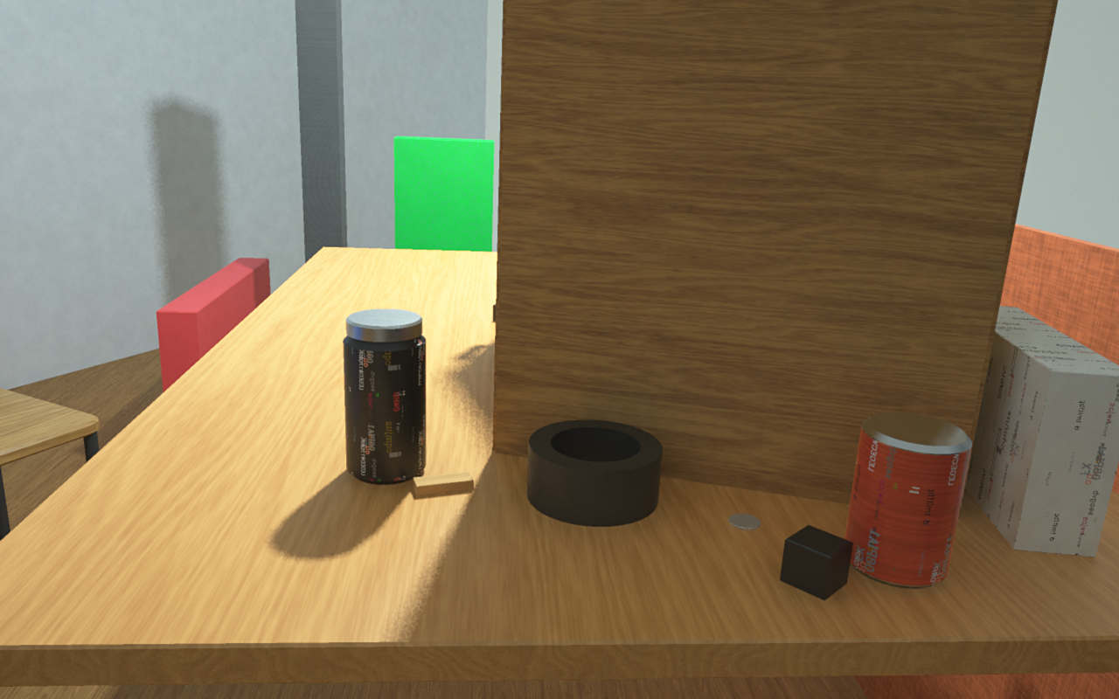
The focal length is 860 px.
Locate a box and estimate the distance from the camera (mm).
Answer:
[1046, 438], 652 mm

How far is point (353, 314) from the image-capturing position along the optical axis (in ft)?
2.403

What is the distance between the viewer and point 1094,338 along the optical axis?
1.159m

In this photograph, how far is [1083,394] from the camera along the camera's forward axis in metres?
0.640

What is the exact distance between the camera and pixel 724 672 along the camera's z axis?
554 mm

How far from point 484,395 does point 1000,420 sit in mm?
519

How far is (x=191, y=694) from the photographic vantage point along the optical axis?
173.6 centimetres

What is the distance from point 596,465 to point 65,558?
38.9 cm

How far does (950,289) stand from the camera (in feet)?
2.229

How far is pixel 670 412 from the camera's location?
0.765 metres

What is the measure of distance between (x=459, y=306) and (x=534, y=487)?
0.707m

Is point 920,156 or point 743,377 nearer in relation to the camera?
point 920,156

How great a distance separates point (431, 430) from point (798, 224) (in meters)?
0.407

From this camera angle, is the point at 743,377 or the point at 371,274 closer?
the point at 743,377

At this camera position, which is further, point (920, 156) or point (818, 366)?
point (818, 366)

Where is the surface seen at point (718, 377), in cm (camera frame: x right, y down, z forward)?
(13.7, 2.5, 74.6)

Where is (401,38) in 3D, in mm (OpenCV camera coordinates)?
(-943, -1862, 5158)

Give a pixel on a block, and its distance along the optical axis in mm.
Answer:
(816, 562), 596 mm

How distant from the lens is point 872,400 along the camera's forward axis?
71.8 centimetres
